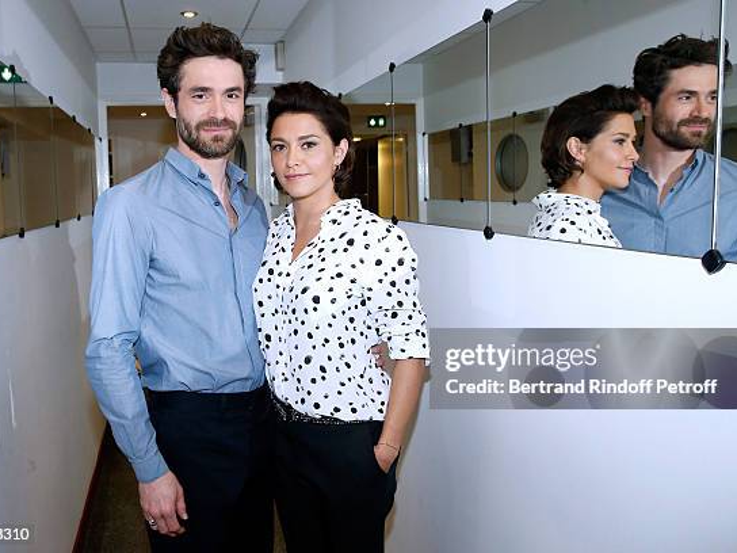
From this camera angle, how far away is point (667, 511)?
1.33 m

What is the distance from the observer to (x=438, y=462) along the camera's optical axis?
248 cm

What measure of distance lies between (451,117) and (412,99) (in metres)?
0.43

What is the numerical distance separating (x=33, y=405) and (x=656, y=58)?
2.23 metres

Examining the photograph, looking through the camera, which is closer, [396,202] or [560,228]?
[560,228]

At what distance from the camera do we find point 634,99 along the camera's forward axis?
1249 millimetres

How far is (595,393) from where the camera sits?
1495 millimetres

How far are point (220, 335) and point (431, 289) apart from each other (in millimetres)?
915

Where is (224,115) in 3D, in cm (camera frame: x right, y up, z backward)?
(-36, 40, -186)

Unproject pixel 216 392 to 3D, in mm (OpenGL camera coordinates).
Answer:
(-373, -284, -1832)

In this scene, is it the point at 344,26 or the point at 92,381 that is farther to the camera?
the point at 344,26

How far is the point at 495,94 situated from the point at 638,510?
39.4 inches

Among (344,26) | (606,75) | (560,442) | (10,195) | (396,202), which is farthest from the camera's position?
(344,26)

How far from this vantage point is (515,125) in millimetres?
1715

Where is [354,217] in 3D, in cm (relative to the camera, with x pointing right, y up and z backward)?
(-4, 15, -185)

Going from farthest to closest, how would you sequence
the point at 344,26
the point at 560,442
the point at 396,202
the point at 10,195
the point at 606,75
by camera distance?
the point at 344,26, the point at 396,202, the point at 10,195, the point at 560,442, the point at 606,75

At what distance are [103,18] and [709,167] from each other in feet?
15.6

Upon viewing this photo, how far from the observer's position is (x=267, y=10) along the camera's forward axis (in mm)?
5051

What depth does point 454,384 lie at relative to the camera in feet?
7.30

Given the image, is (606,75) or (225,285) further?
(225,285)

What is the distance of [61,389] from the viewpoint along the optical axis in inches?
127

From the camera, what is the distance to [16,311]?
2.37 m

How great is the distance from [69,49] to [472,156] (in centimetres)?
336
